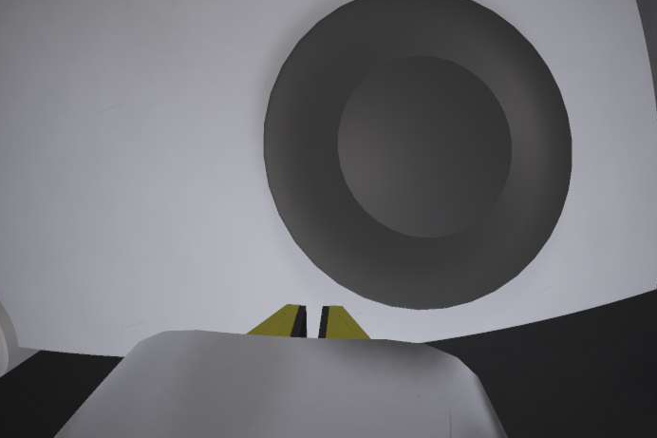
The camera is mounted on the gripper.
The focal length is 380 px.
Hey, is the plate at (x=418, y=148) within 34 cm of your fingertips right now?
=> Yes.
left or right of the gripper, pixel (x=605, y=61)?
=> Right.
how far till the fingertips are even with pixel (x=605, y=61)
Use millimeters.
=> Approx. 194 mm.
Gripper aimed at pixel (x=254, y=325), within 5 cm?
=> No.
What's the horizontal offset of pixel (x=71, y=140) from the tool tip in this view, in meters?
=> Left: 0.210 m.
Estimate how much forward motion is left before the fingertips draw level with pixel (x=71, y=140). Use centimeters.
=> Approx. 13.9 cm.
